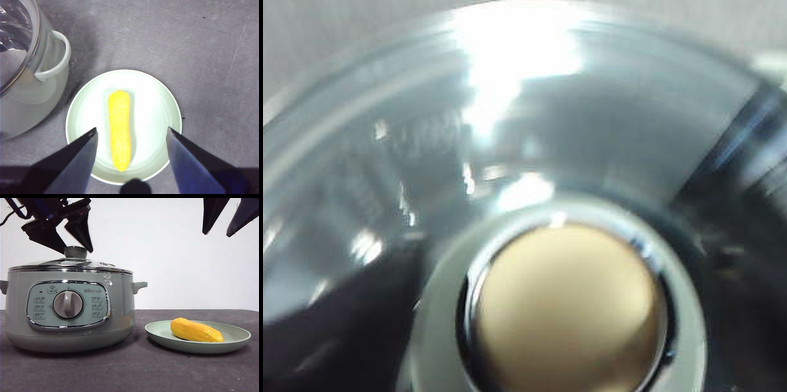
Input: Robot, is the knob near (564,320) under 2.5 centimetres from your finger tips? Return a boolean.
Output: True
